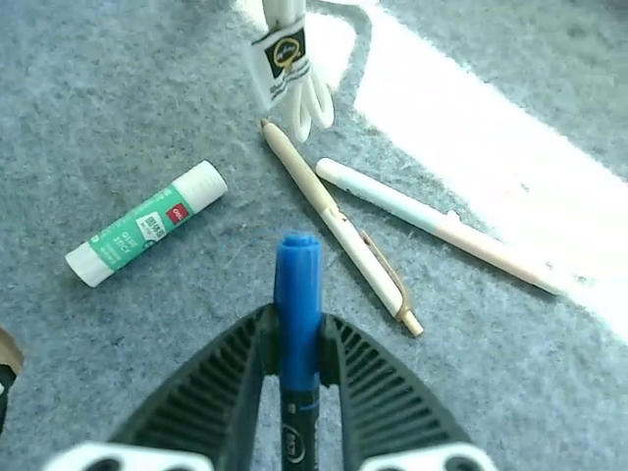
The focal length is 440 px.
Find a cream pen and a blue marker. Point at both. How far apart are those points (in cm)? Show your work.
Cream pen: at (338, 226), depth ≈ 22.3 cm
Blue marker: at (297, 285), depth ≈ 11.8 cm
Offset across the image ≈ 2.3 cm
Depth offset = 22.3 − 11.8 = 10.5 cm
Distance = √(offset across the image² + depth offset²) = √(2.3² + 10.5²) = 10.7 cm
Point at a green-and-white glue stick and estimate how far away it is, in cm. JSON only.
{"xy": [147, 224], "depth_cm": 21.0}
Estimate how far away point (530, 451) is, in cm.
19.6
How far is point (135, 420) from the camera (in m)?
0.083
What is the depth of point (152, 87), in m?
0.262
